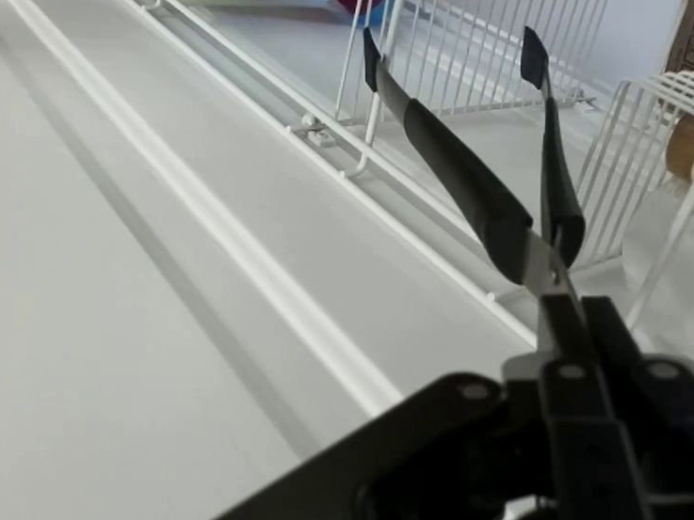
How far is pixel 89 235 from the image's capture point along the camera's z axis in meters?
0.351

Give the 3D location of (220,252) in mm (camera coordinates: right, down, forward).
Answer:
(-61, -4, 353)

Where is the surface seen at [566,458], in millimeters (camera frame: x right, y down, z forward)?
(30, 27, 91)

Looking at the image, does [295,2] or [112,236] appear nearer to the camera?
[112,236]

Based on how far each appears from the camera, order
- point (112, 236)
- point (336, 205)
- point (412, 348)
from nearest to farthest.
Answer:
point (412, 348) → point (112, 236) → point (336, 205)

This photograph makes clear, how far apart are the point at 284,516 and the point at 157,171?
0.351 meters

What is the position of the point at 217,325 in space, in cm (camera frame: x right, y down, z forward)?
(-5.4, 2.8, 30.6)

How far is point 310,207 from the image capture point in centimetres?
39.1

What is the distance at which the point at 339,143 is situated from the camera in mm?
458

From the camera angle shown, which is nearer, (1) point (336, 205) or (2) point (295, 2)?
(1) point (336, 205)

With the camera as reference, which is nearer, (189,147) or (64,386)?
(64,386)

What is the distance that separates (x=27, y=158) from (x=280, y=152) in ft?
0.440

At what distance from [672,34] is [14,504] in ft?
3.793

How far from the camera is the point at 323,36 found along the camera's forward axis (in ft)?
2.097

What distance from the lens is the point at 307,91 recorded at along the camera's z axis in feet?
1.759

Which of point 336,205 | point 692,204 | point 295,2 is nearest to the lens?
point 692,204

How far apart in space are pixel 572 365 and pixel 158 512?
15.7cm

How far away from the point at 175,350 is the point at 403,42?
0.456m

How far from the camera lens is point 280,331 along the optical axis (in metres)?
0.308

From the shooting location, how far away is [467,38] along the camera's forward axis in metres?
0.676

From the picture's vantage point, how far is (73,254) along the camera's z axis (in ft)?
1.104

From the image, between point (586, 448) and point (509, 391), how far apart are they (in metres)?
0.032

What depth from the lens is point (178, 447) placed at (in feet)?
0.822
